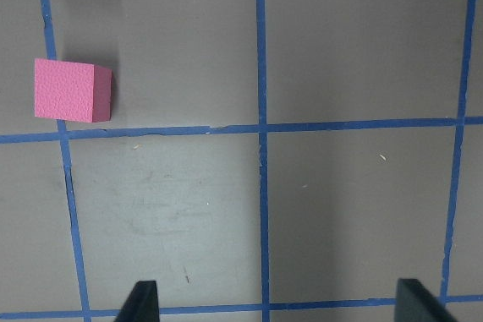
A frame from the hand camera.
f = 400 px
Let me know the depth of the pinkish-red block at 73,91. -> about 408mm
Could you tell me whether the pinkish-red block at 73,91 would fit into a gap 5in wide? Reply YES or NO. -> YES
